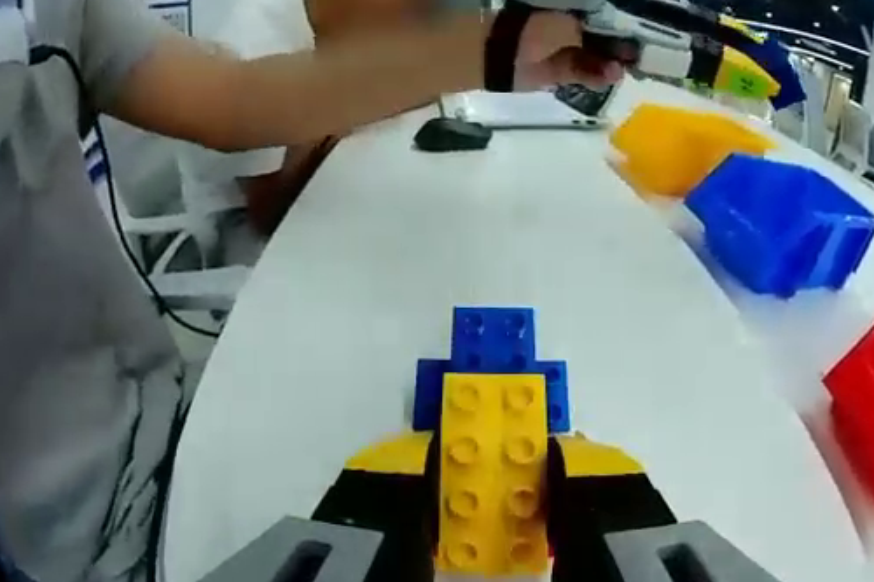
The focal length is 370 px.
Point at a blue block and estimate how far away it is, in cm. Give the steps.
Location: (493, 338)
Endpoints: (451, 340), (534, 340)
Apparent size = 534 − 451 = 83 px
True size ≈ 3.0 cm
Depth = focal length × true size / apparent size = 370 × 3.0 / 83 = 13.4 cm
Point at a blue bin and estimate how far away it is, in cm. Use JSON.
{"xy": [789, 233], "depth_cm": 20.1}
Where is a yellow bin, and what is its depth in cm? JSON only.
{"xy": [672, 147], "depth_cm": 34.1}
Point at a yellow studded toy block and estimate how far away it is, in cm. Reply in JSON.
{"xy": [493, 413], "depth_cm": 10.3}
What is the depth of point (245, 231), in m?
0.524
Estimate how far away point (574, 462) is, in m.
0.086
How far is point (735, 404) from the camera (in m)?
0.159
